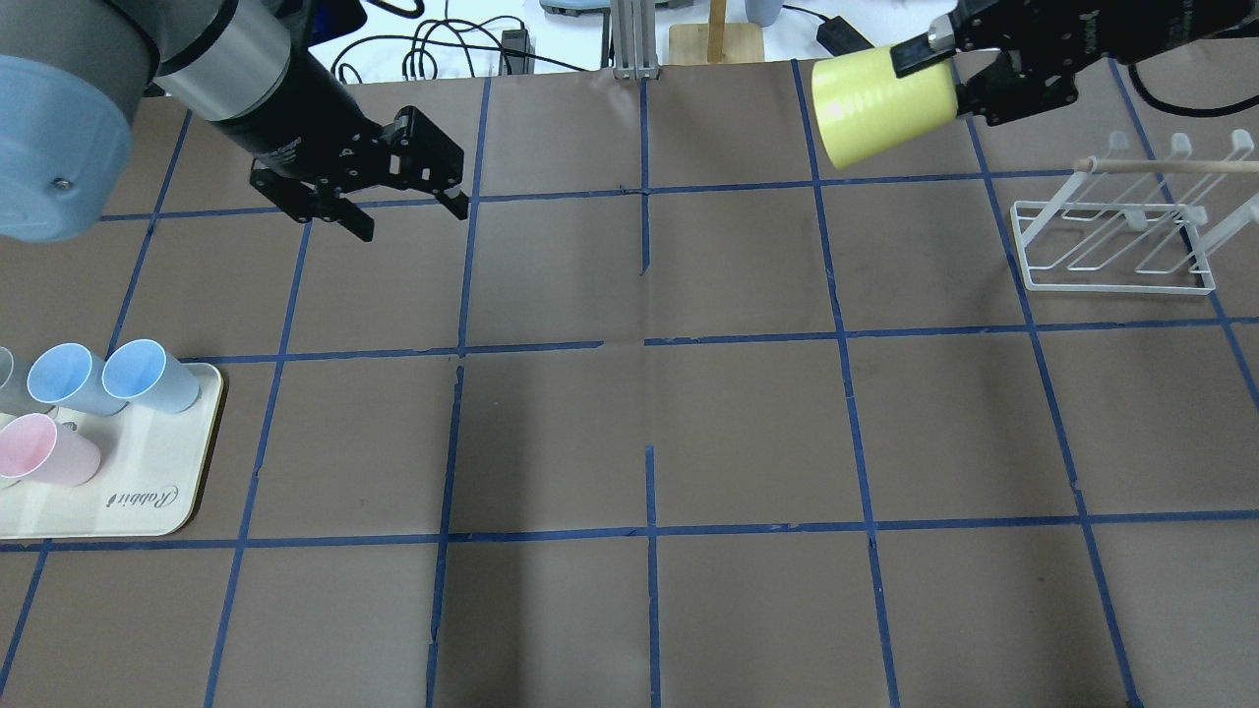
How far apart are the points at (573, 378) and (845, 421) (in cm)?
33.7
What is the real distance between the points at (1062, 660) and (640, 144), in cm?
82.1
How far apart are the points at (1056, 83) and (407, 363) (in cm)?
74.8
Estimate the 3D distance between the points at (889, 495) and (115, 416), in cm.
96.2
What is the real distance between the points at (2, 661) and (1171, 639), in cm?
126.9
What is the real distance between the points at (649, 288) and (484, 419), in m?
0.27
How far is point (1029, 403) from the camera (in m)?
0.83
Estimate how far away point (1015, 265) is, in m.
0.90
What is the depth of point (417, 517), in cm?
80.5
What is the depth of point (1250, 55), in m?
1.02
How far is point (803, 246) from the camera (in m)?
0.93
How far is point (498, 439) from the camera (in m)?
0.84
